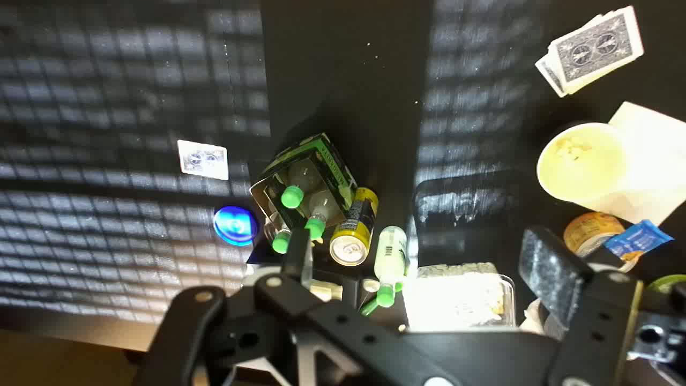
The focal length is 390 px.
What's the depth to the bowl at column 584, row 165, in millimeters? 569 millimeters
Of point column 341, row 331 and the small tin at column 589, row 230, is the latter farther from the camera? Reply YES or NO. YES
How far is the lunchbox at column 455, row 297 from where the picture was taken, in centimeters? 71.2 centimeters
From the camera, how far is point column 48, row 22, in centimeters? 61.1 centimeters
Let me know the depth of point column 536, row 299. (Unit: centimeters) 72.8 centimeters
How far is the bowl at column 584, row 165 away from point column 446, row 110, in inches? 8.4 inches
